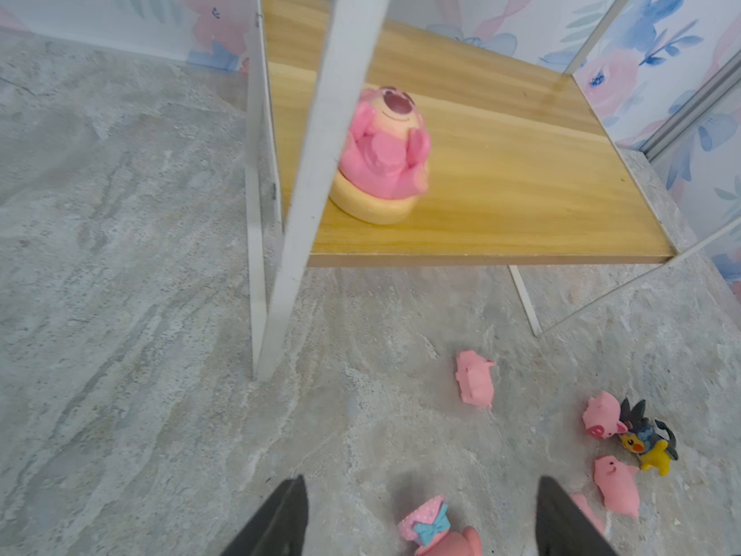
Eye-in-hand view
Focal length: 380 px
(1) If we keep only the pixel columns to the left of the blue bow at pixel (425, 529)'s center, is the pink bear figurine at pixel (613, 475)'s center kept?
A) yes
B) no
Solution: B) no
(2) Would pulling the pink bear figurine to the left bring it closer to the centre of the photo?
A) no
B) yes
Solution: B) yes
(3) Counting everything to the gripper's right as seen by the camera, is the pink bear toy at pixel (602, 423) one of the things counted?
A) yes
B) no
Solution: A) yes
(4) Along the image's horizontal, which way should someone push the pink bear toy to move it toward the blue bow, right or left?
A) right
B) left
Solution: B) left
